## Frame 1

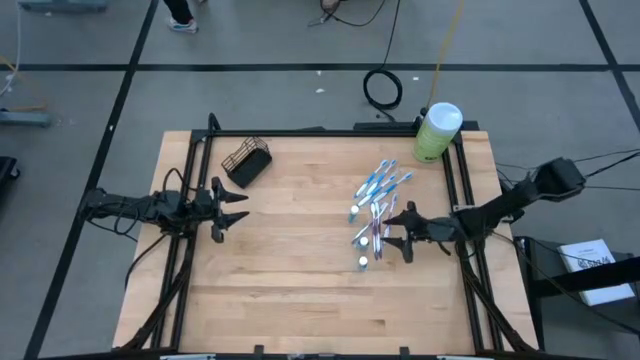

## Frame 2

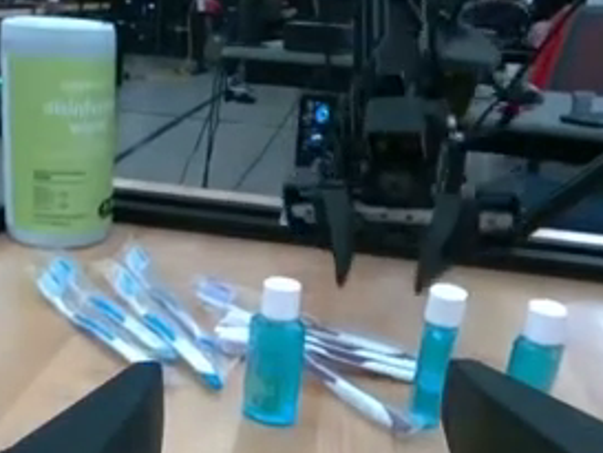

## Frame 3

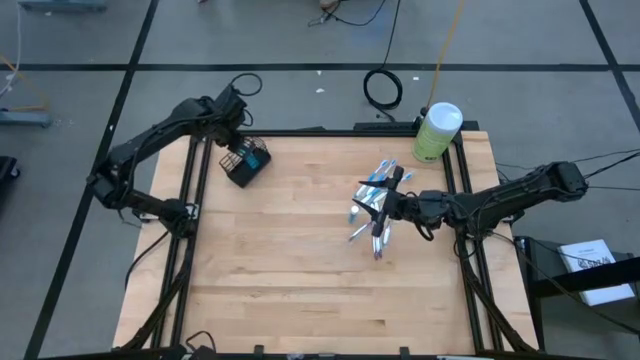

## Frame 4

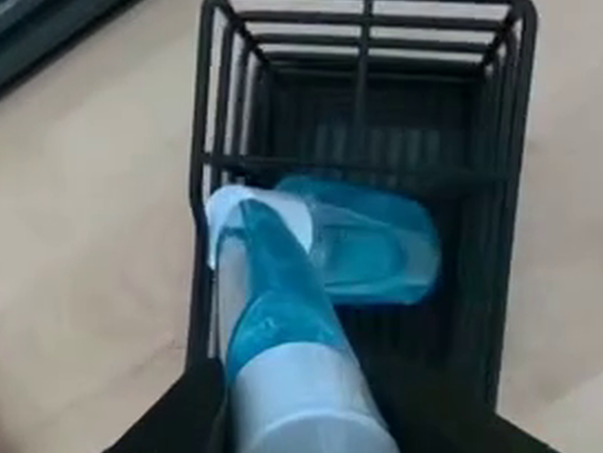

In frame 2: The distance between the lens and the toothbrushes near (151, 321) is 53.7 centimeters.
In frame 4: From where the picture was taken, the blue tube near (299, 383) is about 8.8 centimeters away.
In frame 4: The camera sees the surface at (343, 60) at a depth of 24.3 centimeters.
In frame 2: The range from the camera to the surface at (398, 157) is 56.3 centimeters.
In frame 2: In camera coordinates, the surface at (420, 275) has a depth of 52.3 centimeters.
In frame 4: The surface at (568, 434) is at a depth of 26.0 centimeters.
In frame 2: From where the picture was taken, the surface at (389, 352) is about 53.2 centimeters away.
